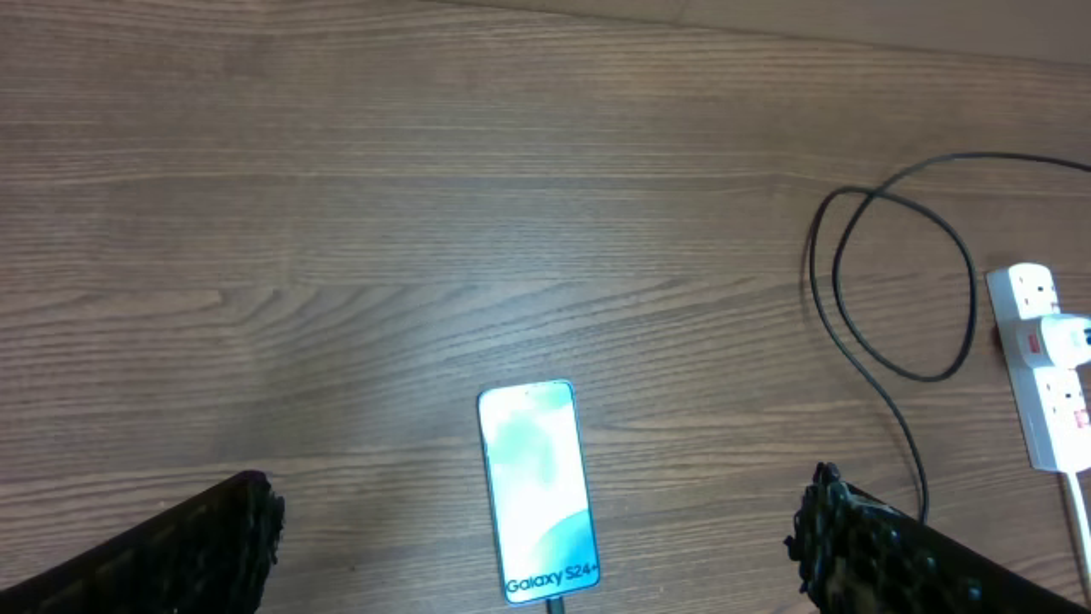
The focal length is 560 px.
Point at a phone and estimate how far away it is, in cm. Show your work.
Pixel: (542, 526)
Edge pixels: (492, 498), (585, 485)
Span in the image = √((585 − 492)² + (498 − 485)²) = 94 px
Physical span ≈ 7.2 cm
Depth = focal length × physical span / span in the image = 560 × 7.2 / 94 = 42.9 cm
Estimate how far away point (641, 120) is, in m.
0.512
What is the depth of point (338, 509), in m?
0.393
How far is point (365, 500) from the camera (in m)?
0.399
